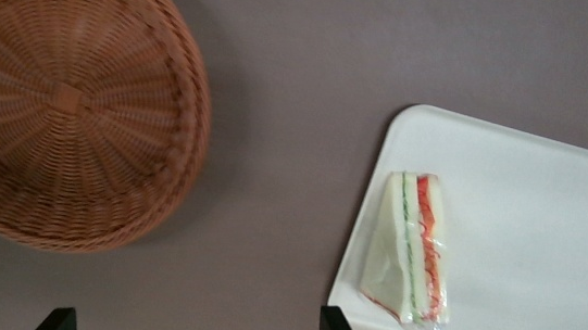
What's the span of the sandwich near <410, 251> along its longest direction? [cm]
It measures roughly 15.1 cm.
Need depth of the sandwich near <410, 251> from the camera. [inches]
Close to 15.8 in.
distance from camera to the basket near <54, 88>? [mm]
Roughly 419 mm.
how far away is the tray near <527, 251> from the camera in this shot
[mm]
The tray near <527, 251> sits about 452 mm away.
